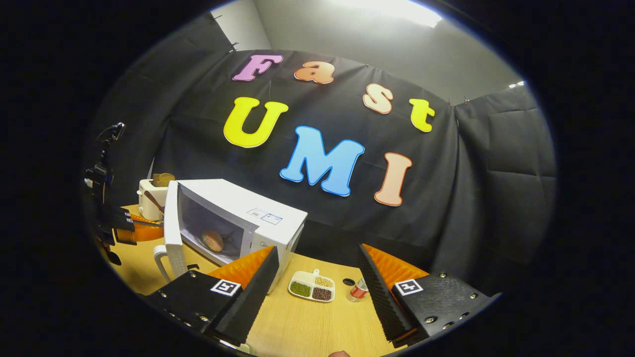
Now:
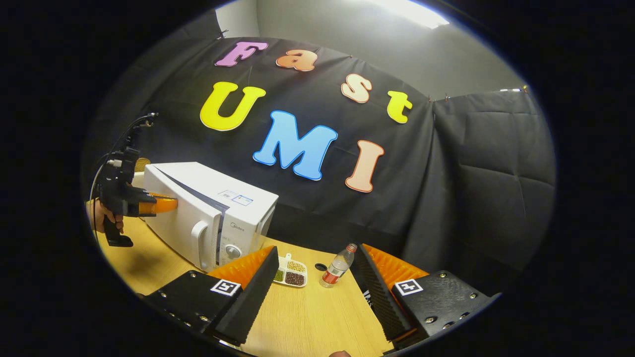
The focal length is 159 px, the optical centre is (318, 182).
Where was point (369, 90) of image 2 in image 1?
[390, 100]
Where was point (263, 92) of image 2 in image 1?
[285, 107]
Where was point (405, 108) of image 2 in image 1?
[428, 115]
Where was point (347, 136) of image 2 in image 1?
[373, 149]
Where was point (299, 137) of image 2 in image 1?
[326, 152]
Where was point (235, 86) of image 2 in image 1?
[256, 101]
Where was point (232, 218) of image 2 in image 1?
[262, 237]
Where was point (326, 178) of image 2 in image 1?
[355, 194]
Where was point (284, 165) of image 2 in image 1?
[311, 182]
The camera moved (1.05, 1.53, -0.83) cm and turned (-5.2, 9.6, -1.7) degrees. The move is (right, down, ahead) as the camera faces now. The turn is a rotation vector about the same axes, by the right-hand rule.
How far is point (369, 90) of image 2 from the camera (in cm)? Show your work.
In image 1: (390, 100)
Lens distortion: too large to triangulate
Estimated depth ≈ 77.0 cm
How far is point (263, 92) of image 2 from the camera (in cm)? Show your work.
In image 1: (285, 107)
Lens distortion: too large to triangulate
Estimated depth ≈ 66.8 cm
